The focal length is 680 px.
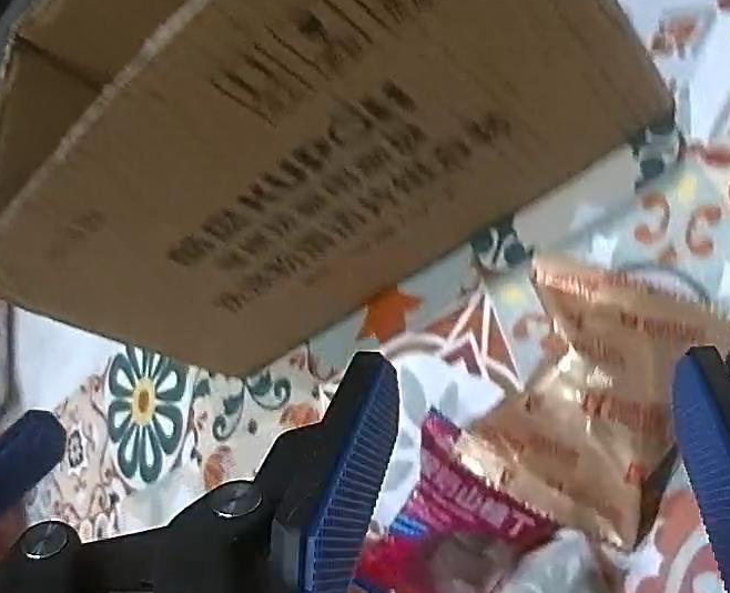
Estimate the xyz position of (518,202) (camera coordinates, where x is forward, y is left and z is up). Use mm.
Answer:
(252, -58, 35)

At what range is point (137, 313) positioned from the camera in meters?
0.265

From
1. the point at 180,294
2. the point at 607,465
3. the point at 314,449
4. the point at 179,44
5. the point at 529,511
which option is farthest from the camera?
the point at 180,294

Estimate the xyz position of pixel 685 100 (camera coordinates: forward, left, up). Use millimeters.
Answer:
(223, -116, 71)

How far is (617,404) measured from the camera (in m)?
0.183

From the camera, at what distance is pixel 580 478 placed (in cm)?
19.3

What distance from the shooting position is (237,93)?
17.9cm

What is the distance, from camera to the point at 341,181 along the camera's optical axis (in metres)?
0.220

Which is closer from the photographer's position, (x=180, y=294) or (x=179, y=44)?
(x=179, y=44)

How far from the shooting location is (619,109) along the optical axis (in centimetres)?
21.4

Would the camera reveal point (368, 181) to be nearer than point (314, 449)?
No

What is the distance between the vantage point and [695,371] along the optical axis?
10.3 centimetres

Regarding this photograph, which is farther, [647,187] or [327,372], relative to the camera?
[327,372]

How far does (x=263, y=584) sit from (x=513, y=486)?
14.6cm

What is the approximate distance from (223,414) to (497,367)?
6.27 inches

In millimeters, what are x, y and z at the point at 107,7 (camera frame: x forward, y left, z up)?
(298, 133, 132)

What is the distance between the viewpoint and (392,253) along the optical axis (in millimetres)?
265

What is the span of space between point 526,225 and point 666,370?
9.0 centimetres

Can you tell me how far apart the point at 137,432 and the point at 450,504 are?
24.5cm

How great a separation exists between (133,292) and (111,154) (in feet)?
0.243

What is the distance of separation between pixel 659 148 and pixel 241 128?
0.480ft

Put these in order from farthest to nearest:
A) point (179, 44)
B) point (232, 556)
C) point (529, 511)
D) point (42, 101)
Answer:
1. point (42, 101)
2. point (529, 511)
3. point (179, 44)
4. point (232, 556)

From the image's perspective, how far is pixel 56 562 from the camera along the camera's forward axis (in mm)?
79
